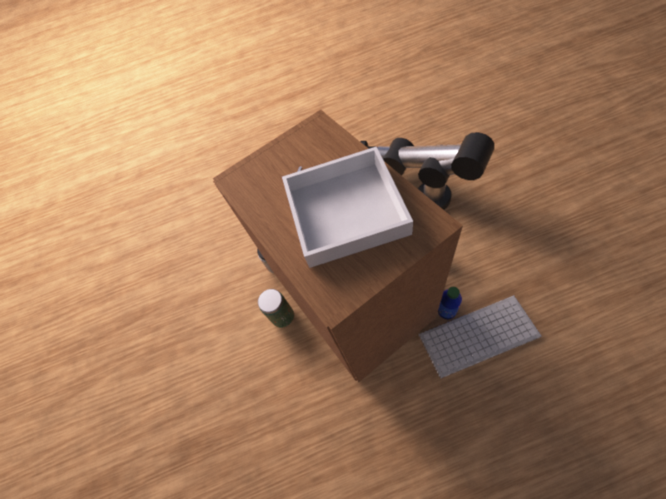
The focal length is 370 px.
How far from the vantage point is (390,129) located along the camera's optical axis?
1.473 m

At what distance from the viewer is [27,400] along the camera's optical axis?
114.0 cm

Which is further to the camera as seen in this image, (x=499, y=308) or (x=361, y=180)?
(x=499, y=308)

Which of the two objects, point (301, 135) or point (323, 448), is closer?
point (301, 135)

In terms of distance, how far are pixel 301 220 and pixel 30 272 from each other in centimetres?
129.9

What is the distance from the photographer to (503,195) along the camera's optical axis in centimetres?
124.5

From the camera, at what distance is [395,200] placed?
25.72 inches

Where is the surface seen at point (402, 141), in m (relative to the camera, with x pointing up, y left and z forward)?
(0.365, -0.235, 1.239)

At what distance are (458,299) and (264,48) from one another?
1629mm

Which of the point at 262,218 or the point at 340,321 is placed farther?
the point at 262,218

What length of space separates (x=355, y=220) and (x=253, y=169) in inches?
10.37

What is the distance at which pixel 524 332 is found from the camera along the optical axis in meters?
1.005

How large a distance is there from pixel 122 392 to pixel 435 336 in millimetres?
948

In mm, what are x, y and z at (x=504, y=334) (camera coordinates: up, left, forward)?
(-235, -474, 1009)

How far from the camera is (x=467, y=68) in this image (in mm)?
1580

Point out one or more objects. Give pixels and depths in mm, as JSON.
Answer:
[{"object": "keyboard", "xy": [478, 336], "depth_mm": 1018}, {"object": "jar", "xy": [275, 308], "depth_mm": 1014}, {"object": "tray", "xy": [345, 207], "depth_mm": 693}, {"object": "bottle", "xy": [449, 303], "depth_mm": 975}]

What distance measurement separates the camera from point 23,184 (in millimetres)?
1641

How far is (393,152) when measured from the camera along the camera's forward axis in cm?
122.1
